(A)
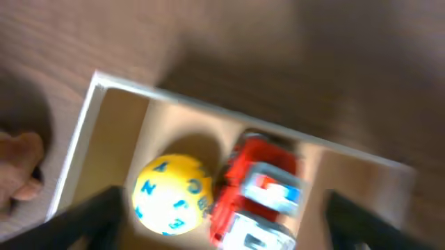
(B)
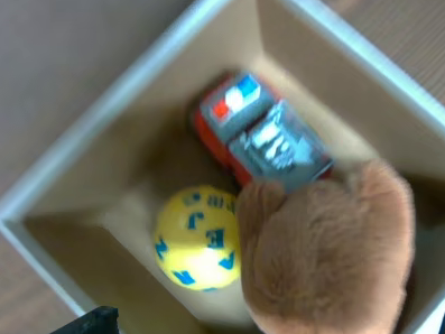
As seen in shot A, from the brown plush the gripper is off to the right.
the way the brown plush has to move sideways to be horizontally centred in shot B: left.
